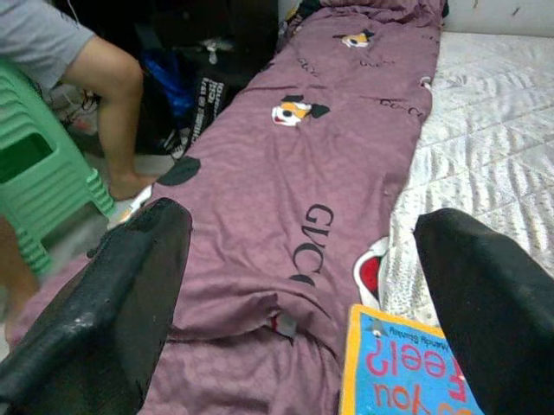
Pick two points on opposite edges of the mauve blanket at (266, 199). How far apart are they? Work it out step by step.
True size ~ 33.4 cm
Endpoints: (194, 177), (385, 235)
Size in the image = sqrt((385 - 194)**2 + (235 - 177)**2) = 200 px
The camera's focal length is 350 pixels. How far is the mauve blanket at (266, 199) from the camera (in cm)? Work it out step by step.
Distance from the camera = focal length * true size / size in the image = 350 * 33.4 / 200 = 58.5 cm
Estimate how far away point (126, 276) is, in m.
0.062
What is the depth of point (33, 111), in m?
0.904
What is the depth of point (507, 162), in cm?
65.4
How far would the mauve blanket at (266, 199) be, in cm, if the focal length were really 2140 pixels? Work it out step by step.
Distance from the camera = focal length * true size / size in the image = 2140 * 33.4 / 200 = 357.4 cm
